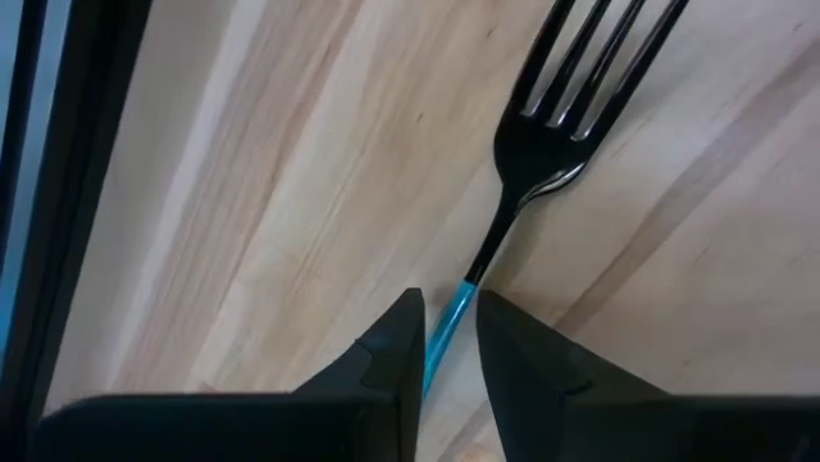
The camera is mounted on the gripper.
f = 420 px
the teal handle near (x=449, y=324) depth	0.11 meters
